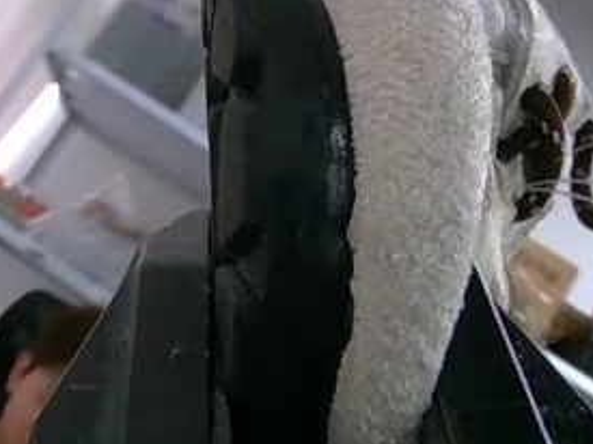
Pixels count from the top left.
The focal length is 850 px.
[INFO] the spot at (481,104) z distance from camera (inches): 3
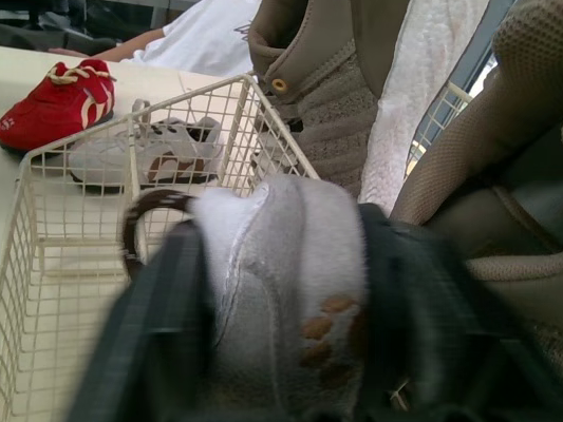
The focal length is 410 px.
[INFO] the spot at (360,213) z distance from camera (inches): 3
